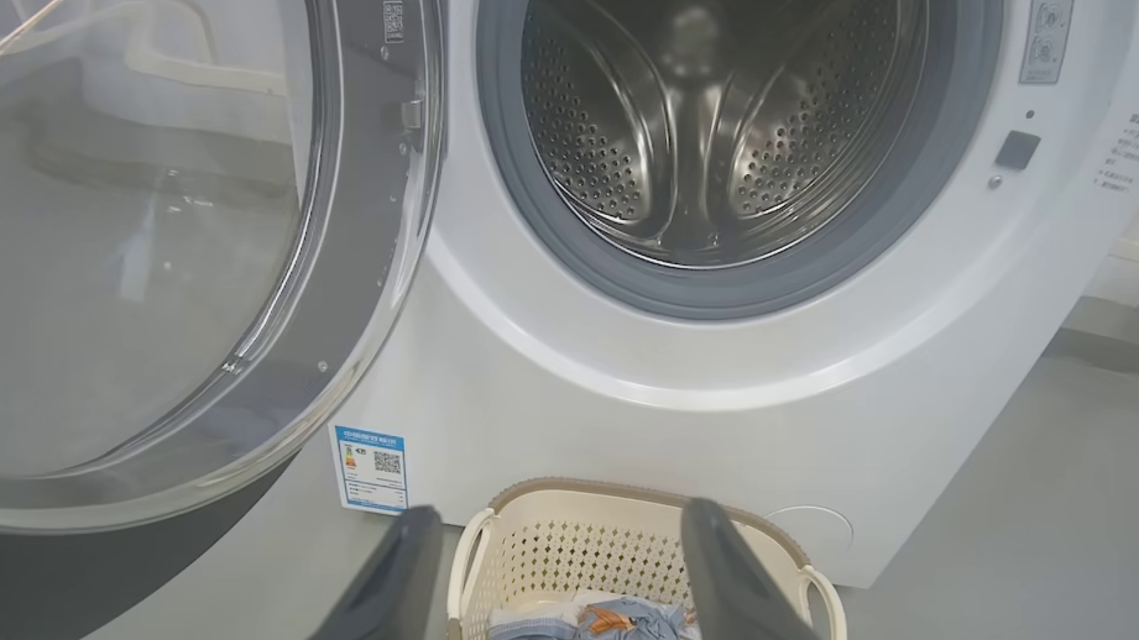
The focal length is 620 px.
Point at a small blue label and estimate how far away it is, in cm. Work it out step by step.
Location: (372, 457)
Edge pixels: (338, 471), (406, 468)
Size in the image = √((406 − 338)² + (471 − 468)²) = 68 px
Actual size ≈ 6.9 cm
Distance = focal length × actual size ÷ size in the image = 620 × 6.9 ÷ 68 = 62.9 cm
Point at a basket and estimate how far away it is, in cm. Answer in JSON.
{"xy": [570, 534], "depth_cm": 57.3}
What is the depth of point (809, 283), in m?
0.462
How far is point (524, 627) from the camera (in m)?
0.506
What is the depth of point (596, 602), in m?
0.526
